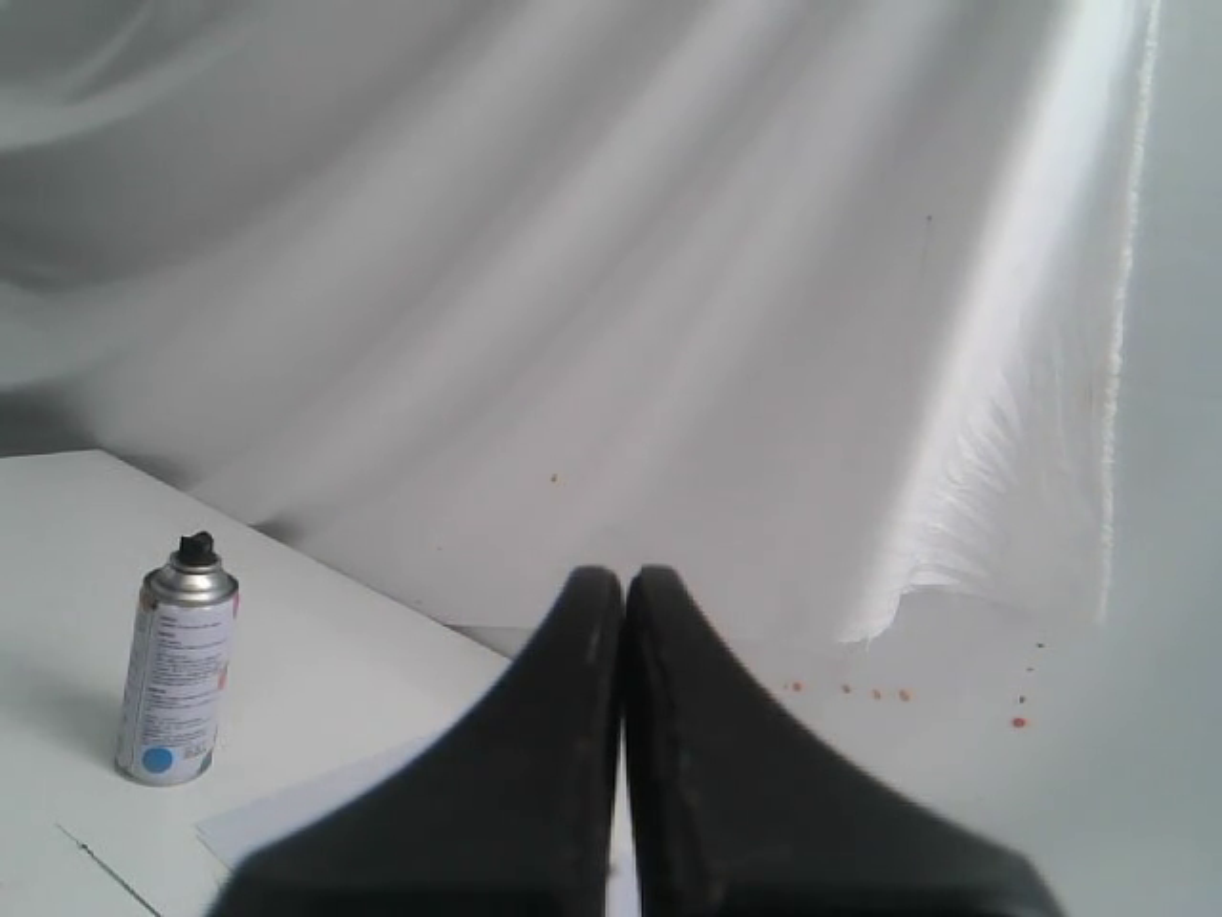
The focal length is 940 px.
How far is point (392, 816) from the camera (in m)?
0.062
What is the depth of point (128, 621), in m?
0.804
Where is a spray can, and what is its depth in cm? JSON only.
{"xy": [188, 597], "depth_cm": 58.4}
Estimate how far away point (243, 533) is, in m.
1.033
